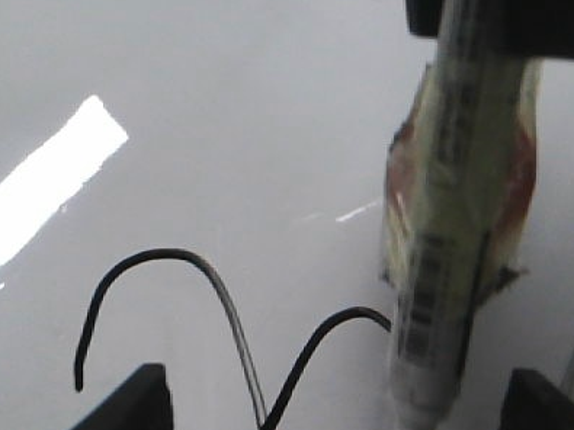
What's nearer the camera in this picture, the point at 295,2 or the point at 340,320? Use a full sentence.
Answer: Of the two, the point at 295,2 and the point at 340,320, the one nearest the camera is the point at 340,320.
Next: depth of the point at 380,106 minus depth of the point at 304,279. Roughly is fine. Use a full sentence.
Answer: Measured from the camera, the point at 380,106 sits behind the point at 304,279 by 4 cm.
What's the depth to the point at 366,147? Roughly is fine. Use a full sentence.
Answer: The camera is separated from the point at 366,147 by 26 cm.
